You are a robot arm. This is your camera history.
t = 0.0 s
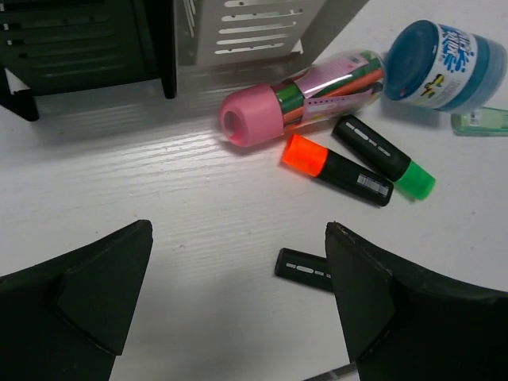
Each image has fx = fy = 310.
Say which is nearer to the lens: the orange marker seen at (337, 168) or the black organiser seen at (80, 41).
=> black organiser
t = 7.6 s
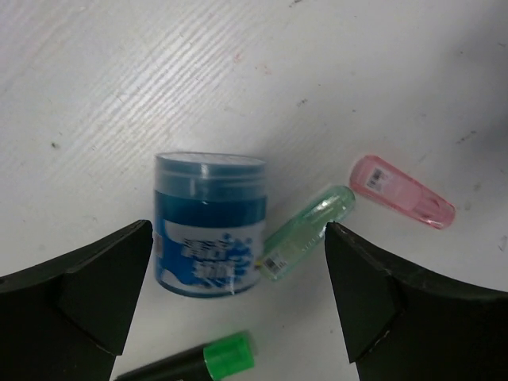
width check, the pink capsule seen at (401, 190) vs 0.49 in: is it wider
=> yes
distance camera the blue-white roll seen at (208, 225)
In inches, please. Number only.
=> 6.0
